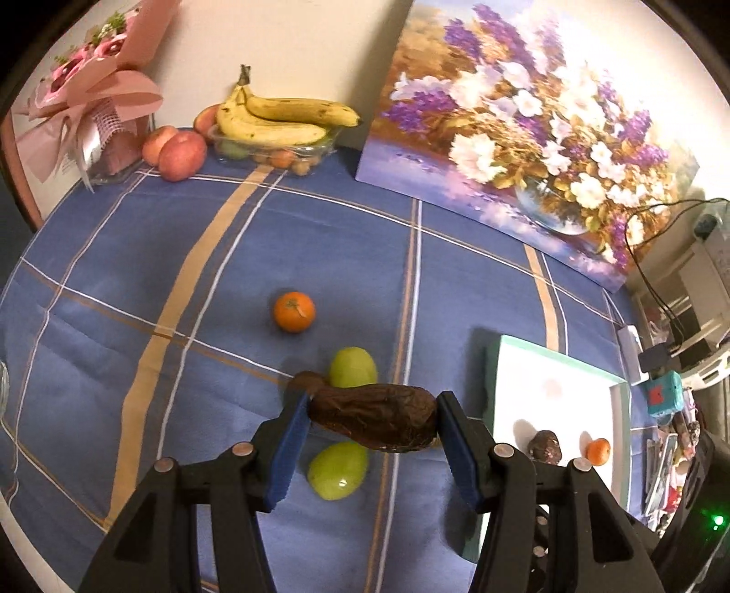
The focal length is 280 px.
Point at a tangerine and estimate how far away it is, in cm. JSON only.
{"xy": [294, 311], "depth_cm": 22.8}
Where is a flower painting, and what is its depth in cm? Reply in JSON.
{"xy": [525, 128], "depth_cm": 27.0}
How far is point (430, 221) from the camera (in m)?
0.361
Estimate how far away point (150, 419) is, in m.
0.173
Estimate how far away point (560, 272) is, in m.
0.406
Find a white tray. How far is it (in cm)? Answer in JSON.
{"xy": [548, 365], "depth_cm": 29.6}
